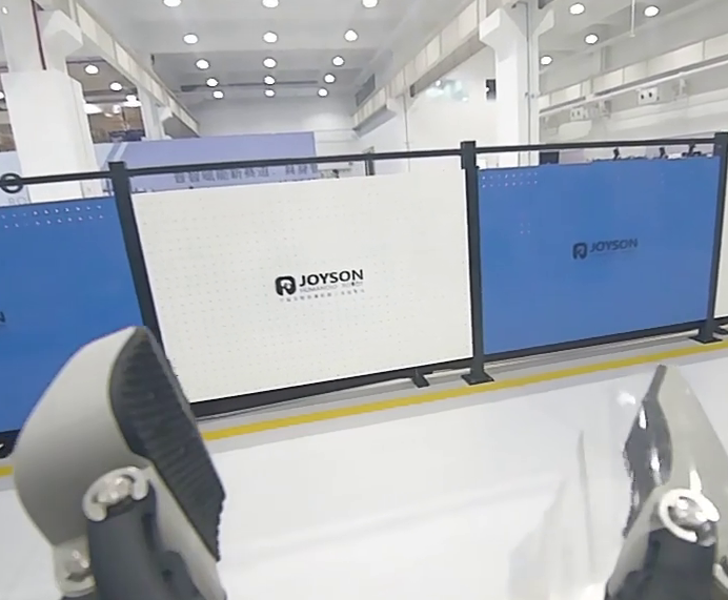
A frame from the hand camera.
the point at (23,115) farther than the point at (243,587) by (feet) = 16
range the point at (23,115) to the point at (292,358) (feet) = 19
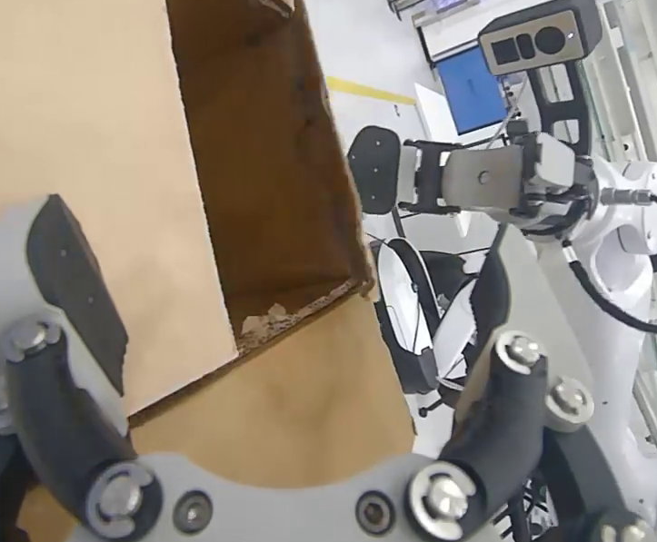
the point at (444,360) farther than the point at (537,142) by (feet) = 7
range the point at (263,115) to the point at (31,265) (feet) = 1
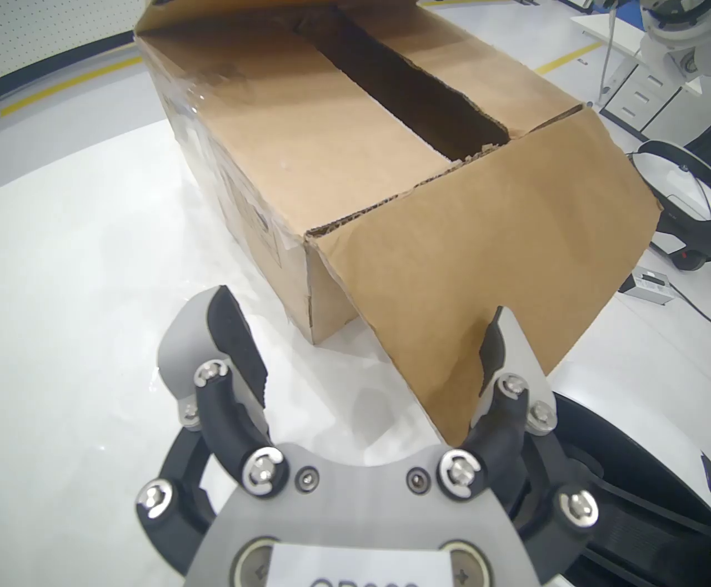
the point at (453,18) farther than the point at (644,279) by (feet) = 5
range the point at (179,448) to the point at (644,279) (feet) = 6
